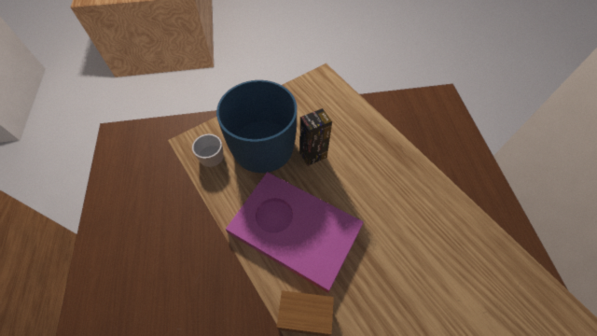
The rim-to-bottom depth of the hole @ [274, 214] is 9 millimeters.
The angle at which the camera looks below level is 59 degrees.
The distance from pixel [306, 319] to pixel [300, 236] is 90 millimeters.
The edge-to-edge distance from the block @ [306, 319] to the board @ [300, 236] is 9 millimeters.
